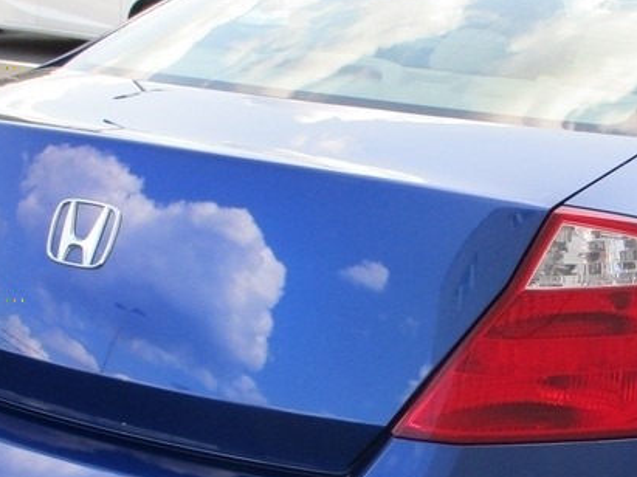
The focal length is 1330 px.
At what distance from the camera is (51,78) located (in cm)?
260

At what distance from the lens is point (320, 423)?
176 cm

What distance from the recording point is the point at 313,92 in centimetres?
237

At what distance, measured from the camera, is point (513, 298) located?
174cm

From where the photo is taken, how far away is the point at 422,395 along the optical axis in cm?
173

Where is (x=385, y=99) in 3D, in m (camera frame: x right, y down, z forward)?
(0.12, -0.24, 2.30)

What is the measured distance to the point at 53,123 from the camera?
2177 millimetres

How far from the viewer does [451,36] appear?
2.60 m

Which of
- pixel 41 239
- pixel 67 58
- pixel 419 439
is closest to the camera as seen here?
pixel 419 439

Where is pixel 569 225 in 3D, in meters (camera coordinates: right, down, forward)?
(0.34, -0.02, 1.78)

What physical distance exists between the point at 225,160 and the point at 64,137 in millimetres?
298

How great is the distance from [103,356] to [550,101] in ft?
2.84

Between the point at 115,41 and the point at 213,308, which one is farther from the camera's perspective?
the point at 115,41

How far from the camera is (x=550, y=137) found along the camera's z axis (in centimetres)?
204

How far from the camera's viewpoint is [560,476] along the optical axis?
168 cm

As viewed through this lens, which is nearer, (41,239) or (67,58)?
(41,239)

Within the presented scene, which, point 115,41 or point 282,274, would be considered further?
point 115,41

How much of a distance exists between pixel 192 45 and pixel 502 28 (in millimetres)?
622

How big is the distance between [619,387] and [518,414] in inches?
5.5

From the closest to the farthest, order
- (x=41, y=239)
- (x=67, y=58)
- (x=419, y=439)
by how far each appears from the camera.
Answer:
(x=419, y=439), (x=41, y=239), (x=67, y=58)

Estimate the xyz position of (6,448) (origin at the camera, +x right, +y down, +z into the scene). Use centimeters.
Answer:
(-45, 31, 198)

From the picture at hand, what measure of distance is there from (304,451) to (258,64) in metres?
1.01

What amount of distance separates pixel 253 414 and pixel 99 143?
1.70 feet
